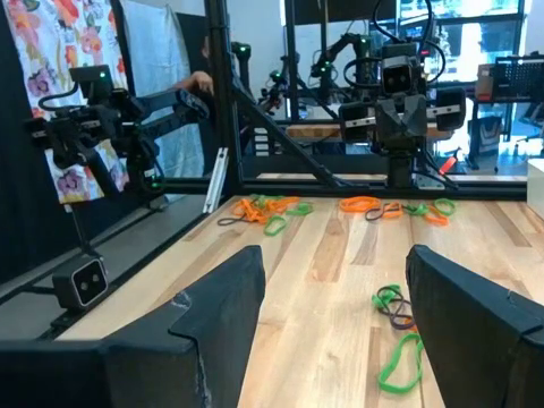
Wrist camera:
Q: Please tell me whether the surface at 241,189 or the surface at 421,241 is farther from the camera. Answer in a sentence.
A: Comparing the surface at 421,241 and the surface at 241,189, the more distant object is the surface at 241,189.
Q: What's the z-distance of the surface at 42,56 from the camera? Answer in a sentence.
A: The camera is separated from the surface at 42,56 by 149 cm.
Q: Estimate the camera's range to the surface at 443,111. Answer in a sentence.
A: Along the camera's viewing axis, the surface at 443,111 is 52 cm out.
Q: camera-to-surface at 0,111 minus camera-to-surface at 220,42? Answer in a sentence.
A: Seen from the camera, the surface at 0,111 lies further off than the surface at 220,42 by about 70 cm.
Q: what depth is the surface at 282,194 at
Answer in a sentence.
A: Judging by eye, the surface at 282,194 is 81 cm from the camera.
